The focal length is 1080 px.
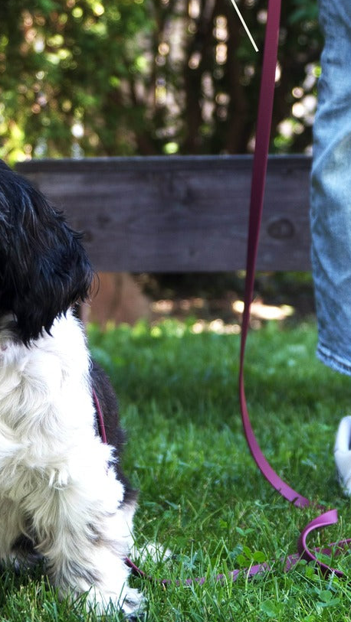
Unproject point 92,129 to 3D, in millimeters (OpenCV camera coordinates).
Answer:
(-447, -979, 5774)

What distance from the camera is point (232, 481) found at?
9.55 ft

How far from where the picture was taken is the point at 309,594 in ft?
6.83

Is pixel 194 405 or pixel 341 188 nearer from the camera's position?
pixel 341 188

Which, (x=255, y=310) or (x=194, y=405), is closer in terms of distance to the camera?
(x=194, y=405)

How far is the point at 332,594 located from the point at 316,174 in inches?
46.1

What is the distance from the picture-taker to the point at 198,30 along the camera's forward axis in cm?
743

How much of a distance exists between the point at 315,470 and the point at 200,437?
48 centimetres

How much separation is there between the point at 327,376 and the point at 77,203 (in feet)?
4.25

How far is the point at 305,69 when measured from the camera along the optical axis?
712cm

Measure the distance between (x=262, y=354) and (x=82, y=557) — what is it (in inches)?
126

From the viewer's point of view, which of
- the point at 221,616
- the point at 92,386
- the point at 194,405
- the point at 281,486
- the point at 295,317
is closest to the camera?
the point at 221,616

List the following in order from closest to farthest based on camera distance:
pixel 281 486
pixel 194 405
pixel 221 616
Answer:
pixel 221 616 → pixel 281 486 → pixel 194 405

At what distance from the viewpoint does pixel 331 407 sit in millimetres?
3993

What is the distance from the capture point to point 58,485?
2.06 metres

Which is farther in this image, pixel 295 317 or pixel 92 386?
pixel 295 317

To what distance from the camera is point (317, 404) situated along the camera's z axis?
4.01 meters

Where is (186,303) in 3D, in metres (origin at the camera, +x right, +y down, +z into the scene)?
(0.08, -0.06, 7.83)

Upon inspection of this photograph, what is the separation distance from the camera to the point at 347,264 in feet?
9.17

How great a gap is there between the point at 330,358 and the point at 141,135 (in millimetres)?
4495

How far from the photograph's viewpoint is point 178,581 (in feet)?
6.89

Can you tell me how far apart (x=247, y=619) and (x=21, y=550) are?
562 mm

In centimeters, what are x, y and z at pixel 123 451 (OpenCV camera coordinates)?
(-13, 34, 262)
